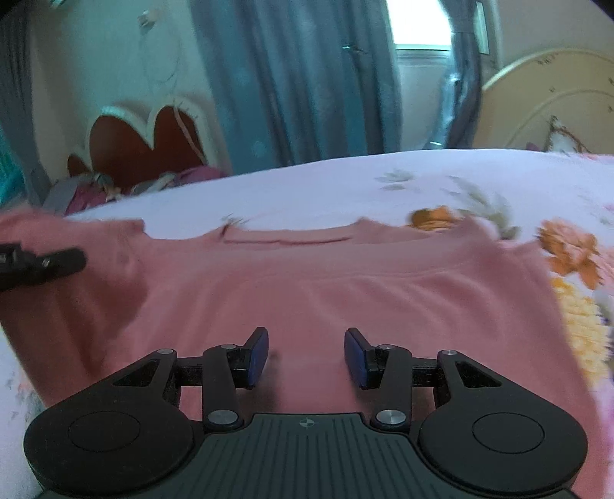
Does the camera see the spot at (370, 118) from a shorter distance than the spot at (423, 205)? Return a boolean.
Answer:
false
Figure out the depth difference between the spot at (187, 93) and the closer spot at (162, 490)
I need it in centimetres. Just the number.
Answer:
119.2
For the spot at (255, 248) and the spot at (255, 190), which is farther from the camera?
Answer:
spot at (255, 190)
What's the distance to the spot at (309, 172) from the camera position (centimetres)? Just the number.
Answer:
44.7
